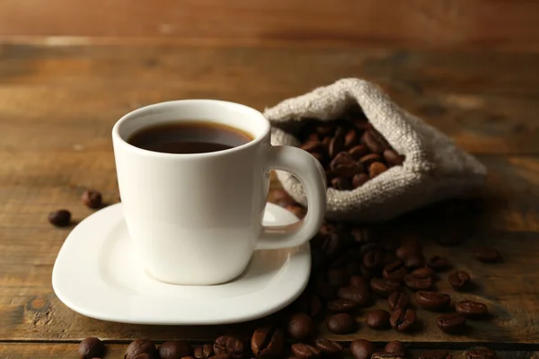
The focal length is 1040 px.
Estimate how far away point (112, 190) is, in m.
0.50
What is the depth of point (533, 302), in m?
0.41
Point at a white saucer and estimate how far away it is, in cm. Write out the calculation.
Position in the image: (154, 302)
Opposite edges: (52, 273), (304, 285)
Size in pixels = sqrt((304 - 52)**2 + (285 - 273)**2) = 252 px
Actual size ~ 9.5 cm
Distance = focal length * actual size / size in pixels = 1040 * 9.5 / 252 = 39.2 cm
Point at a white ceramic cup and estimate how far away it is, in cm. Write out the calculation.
Position in the image: (207, 195)
Opposite edges: (119, 186), (324, 205)
Size in pixels = sqrt((324 - 119)**2 + (205 - 186)**2) = 206 px
Actual size ~ 7.7 cm
Distance = focal length * actual size / size in pixels = 1040 * 7.7 / 206 = 38.9 cm
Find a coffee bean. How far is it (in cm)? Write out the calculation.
Position in the image: (433, 300)
Opposite edges: (415, 297), (450, 302)
Size in pixels = sqrt((450 - 415)**2 + (302 - 297)**2) = 35 px
Actual size ~ 1.4 cm
Distance = focal length * actual size / size in pixels = 1040 * 1.4 / 35 = 41.6 cm
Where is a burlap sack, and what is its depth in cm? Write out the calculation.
Position in the image: (401, 132)
Opposite edges: (268, 109), (480, 186)
Size in pixels = sqrt((480 - 268)**2 + (186 - 109)**2) = 226 px
Actual size ~ 10.0 cm
Distance = focal length * actual size / size in pixels = 1040 * 10.0 / 226 = 46.0 cm
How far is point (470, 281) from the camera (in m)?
0.42
